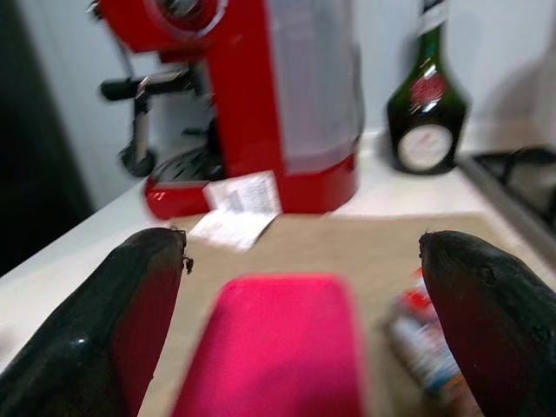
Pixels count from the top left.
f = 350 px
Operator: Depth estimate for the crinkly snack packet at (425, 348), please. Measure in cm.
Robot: 16.4
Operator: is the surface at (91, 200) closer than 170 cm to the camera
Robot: yes
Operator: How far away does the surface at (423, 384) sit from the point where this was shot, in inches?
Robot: 7.1
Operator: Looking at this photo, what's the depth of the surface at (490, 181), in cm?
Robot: 38.6
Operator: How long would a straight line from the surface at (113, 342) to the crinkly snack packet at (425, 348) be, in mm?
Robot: 150
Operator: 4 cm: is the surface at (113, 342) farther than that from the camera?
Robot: yes
